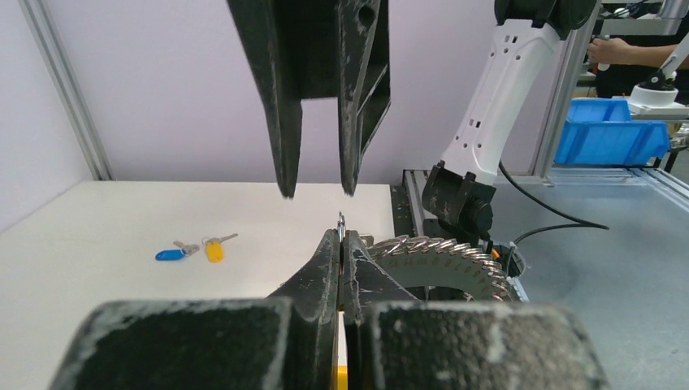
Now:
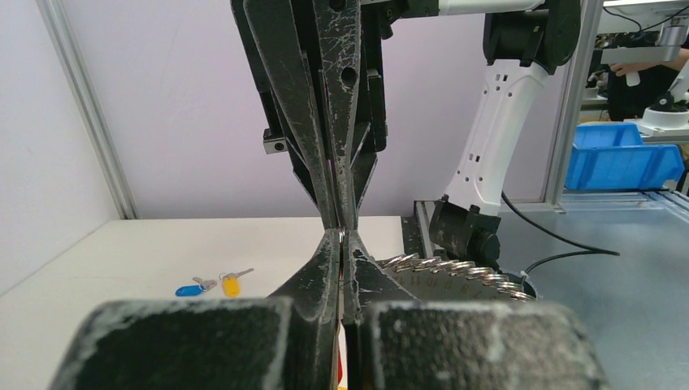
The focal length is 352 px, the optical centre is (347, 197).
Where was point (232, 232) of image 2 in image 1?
[215, 196]
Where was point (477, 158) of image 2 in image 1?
[477, 124]
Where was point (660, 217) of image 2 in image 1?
[644, 193]
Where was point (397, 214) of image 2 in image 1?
[386, 182]
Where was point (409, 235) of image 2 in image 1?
[397, 203]
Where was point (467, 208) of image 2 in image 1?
[463, 175]
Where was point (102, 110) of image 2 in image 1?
[69, 59]
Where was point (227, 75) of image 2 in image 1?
[210, 27]
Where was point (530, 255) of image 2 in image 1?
[520, 226]
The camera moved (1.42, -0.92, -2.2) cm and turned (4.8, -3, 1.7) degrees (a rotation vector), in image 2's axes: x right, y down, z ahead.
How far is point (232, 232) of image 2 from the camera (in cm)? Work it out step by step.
Match in image 1: (215, 196)
Lens distortion: small
With the camera's turn undone = (215, 196) rotated by (-4.8, 3, -1.7) degrees = (236, 229)
Disparity in x = 236 − 232 = 4 px, too small to triangulate
Depth ≈ 75.6 cm
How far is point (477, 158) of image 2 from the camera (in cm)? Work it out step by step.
Match in image 1: (477, 124)
Lens distortion: small
With the camera's turn undone = (477, 124) rotated by (-4.8, 3, -1.7) degrees = (495, 149)
Disparity in x = 495 − 477 = 18 px
Pixels from centre = 495 − 347 = 148 px
Depth = (focal length × move right − pixels from centre × move ahead) ÷ disparity = (352 × 1.42 − 148 × (-2.2)) ÷ 18 = (499.84 − (-325.6)) ÷ 18 = 825.44 ÷ 18 = 45.9 cm
